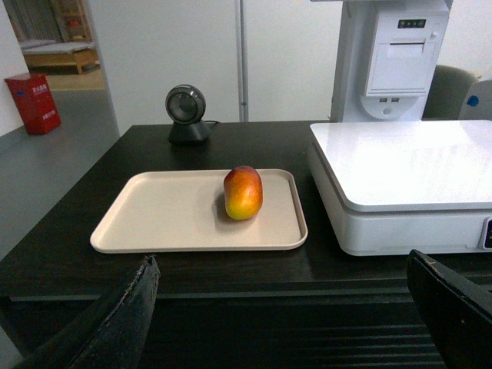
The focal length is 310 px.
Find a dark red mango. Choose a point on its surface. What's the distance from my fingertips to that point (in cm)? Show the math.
Where the fingertips would meet: pixel (281, 261), depth ≈ 10.0 cm
Dark red mango: pixel (244, 193), depth ≈ 44.8 cm
Ahead = object depth - fingertip depth = 44.8 - 10.0 = 34.8 cm
Right of the fingertips ≈ -2.4 cm
Down from the fingertips ≈ -2.0 cm
Total distance = √(ahead² + right² + down²) = √(34.8² + (-2.4)² + (-2.0)²) = 34.9 cm
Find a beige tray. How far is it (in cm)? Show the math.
Location: (170, 219)
Edges: (108, 211), (301, 207)
Span in the image = √((301 - 108)² + (211 - 207)²) = 193 px
Real span ≈ 30.4 cm
Distance from the camera = focal length · real span / span in the image = 310 · 30.4 / 193 = 48.8 cm
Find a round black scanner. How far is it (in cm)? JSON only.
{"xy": [186, 114], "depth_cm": 72.0}
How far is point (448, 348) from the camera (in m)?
0.083
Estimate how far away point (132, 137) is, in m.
0.786
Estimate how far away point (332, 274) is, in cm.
37.6
